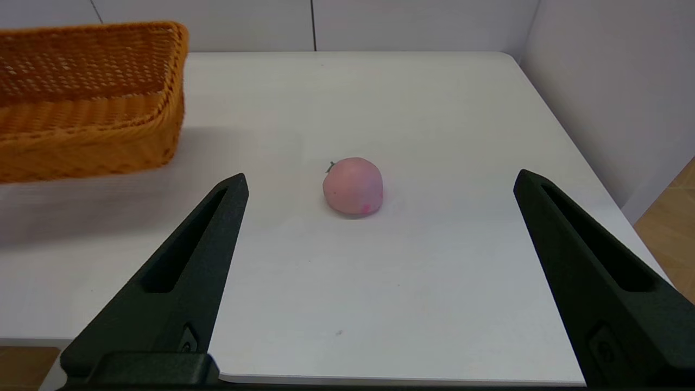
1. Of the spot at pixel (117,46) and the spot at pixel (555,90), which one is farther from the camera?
the spot at pixel (555,90)
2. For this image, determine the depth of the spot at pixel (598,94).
426 mm
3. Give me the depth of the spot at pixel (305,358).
248 mm
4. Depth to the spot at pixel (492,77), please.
564 mm
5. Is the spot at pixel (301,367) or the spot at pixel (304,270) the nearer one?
the spot at pixel (301,367)
